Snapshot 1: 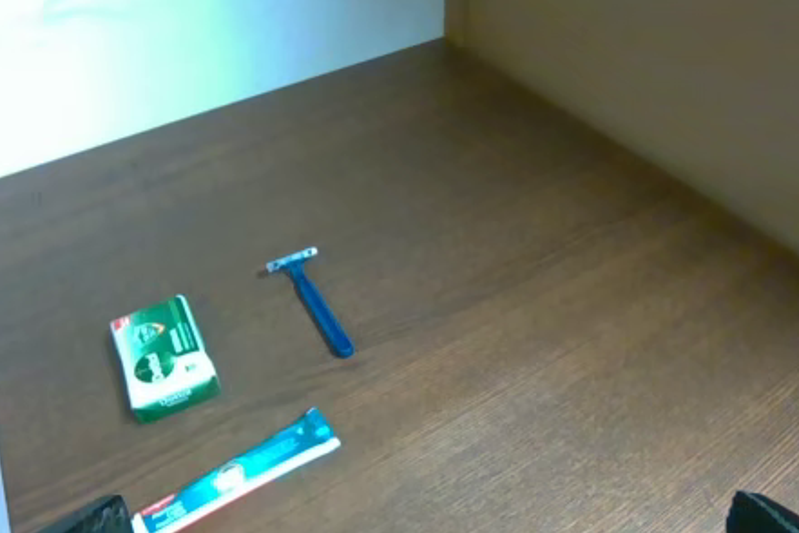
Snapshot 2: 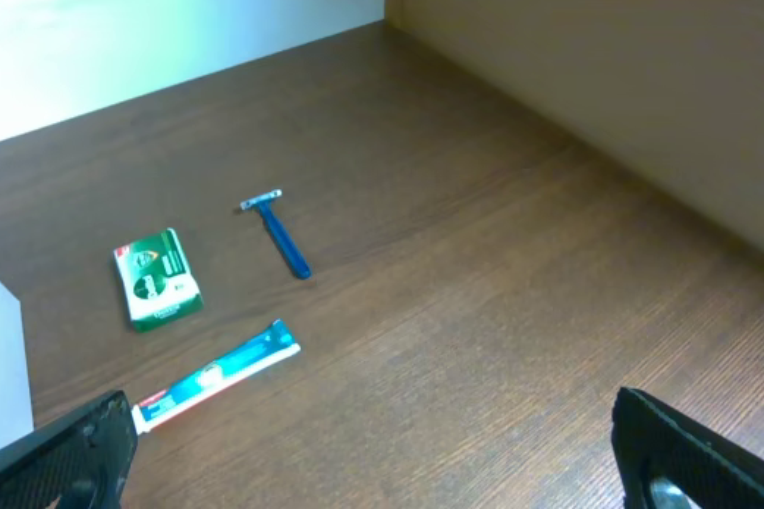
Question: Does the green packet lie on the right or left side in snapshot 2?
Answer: left

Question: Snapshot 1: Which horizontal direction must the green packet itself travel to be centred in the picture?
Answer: right

